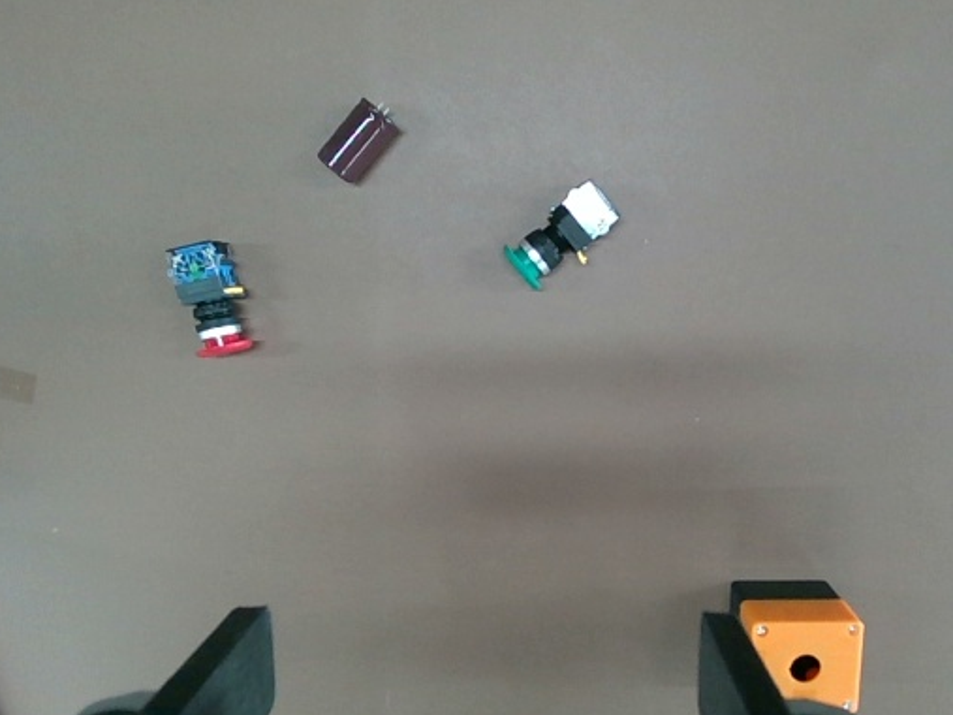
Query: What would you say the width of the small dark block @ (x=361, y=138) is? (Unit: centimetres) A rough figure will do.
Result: approx. 3 cm
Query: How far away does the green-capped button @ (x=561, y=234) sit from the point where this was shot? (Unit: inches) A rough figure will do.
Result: approx. 19 in
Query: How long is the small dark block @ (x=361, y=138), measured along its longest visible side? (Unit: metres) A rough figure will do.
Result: approx. 0.05 m
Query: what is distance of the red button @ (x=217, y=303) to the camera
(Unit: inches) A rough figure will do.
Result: approx. 20 in
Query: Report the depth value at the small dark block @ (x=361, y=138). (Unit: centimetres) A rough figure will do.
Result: approx. 49 cm
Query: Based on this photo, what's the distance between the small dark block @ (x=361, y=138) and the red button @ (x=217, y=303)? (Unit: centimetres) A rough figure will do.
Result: approx. 15 cm
